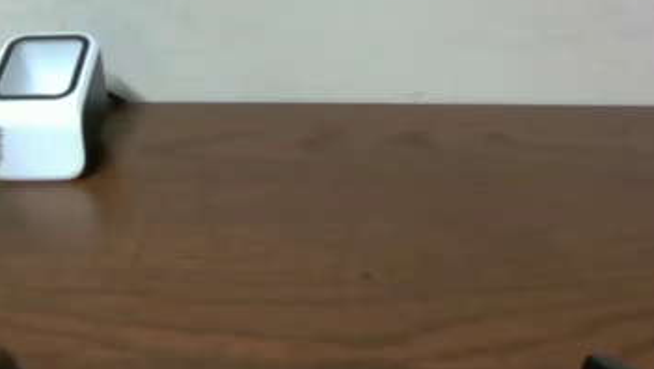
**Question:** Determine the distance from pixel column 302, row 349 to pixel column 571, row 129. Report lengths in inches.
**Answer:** 14.1

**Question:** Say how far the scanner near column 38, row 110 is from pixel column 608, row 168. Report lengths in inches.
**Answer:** 17.5

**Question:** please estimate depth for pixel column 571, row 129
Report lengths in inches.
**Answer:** 22.1

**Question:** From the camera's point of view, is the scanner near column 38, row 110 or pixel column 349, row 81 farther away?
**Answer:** pixel column 349, row 81

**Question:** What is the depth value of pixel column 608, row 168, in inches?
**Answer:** 19.7

